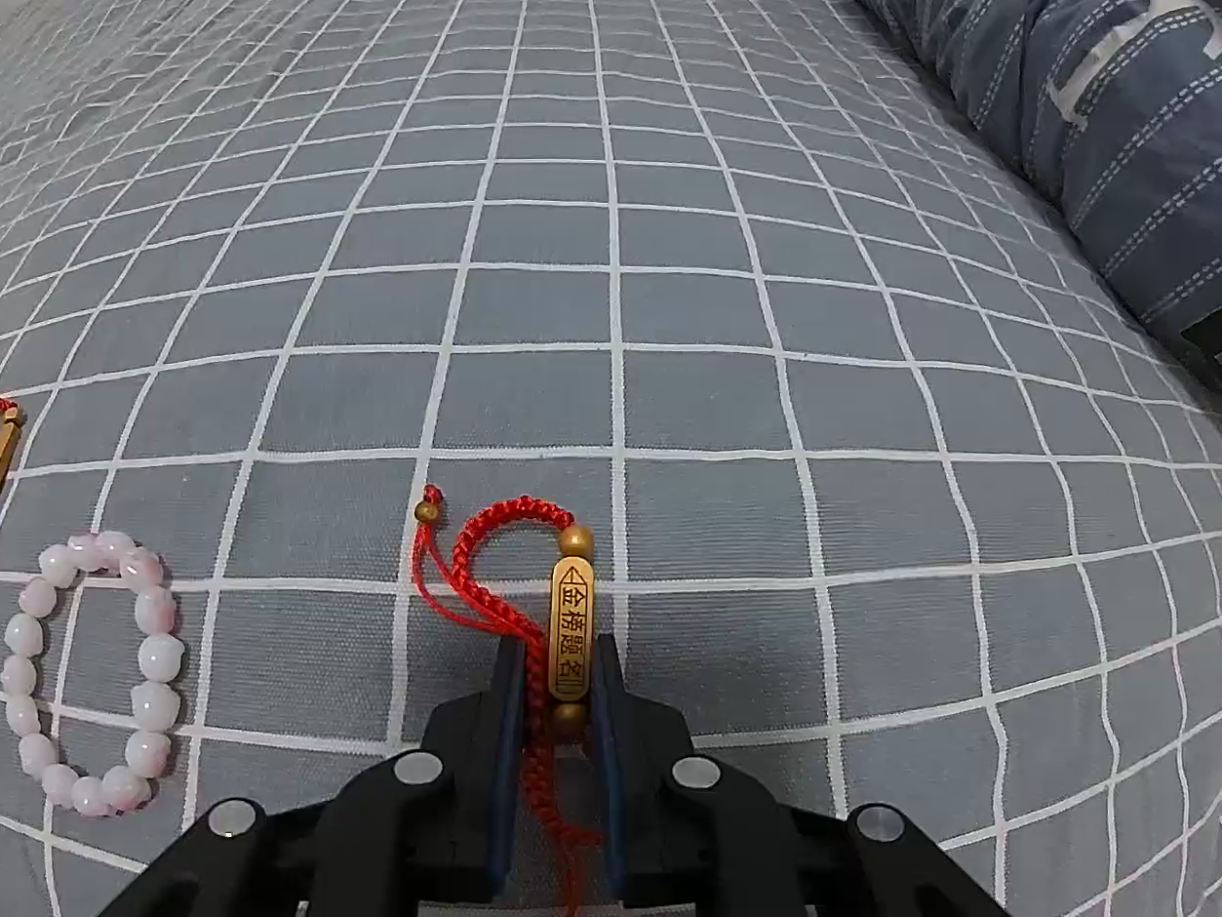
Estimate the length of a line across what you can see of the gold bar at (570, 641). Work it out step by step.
True size: about 2.9 cm
Endpoints: (569, 701), (572, 556)
Apparent size = sqrt((572 - 569)^2 + (701 - 556)^2) = 145 px
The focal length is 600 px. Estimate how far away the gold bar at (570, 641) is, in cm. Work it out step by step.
Distance = focal length * true size / apparent size = 600 * 2.9 / 145 = 12.0 cm
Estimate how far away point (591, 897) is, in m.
0.106
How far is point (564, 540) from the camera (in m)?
0.129
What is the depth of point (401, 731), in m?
0.119
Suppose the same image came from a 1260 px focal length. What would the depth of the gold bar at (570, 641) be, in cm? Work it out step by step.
Distance = focal length * true size / apparent size = 1260 * 2.9 / 145 = 25.2 cm
